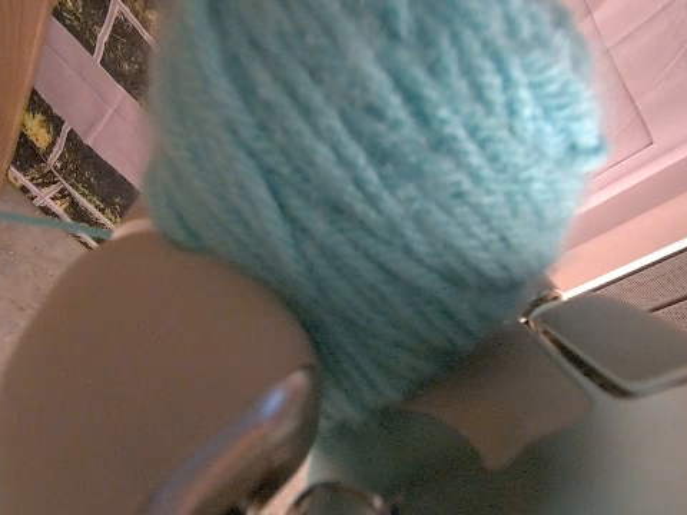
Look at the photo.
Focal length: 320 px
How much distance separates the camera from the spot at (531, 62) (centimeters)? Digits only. 5.9
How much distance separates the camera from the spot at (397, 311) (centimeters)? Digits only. 6.6
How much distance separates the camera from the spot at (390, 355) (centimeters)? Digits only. 6.9
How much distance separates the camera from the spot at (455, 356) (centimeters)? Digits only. 6.9
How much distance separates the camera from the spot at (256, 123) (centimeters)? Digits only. 6.5
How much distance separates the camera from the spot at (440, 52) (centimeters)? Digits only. 5.7
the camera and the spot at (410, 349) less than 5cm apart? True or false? false
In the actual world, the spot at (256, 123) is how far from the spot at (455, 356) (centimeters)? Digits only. 6.2
